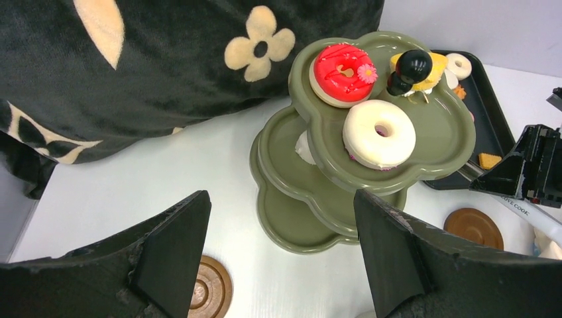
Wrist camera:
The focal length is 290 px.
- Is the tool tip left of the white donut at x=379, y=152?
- Yes
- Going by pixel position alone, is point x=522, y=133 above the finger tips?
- Yes.
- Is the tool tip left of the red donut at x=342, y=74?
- Yes
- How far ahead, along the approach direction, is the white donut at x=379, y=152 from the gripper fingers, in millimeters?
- Roughly 85mm.
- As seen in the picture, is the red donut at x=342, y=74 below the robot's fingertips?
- No.
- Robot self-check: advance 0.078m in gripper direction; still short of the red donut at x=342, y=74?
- Yes
